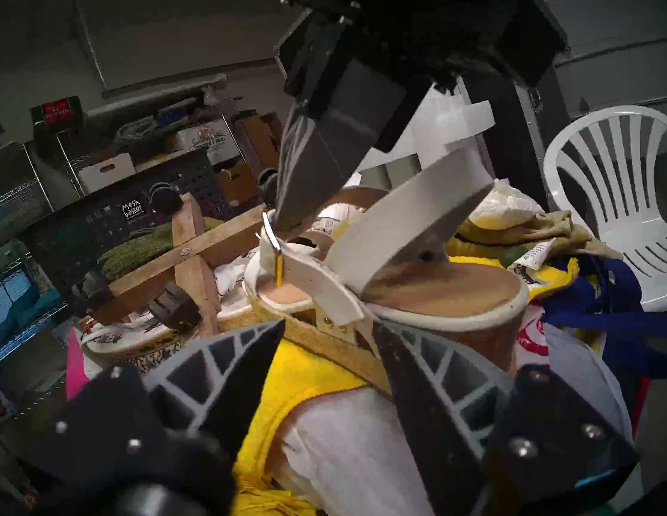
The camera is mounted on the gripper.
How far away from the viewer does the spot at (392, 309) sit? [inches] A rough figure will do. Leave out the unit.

5

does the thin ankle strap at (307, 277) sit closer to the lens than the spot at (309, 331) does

yes

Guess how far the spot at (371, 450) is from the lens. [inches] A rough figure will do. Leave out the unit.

5

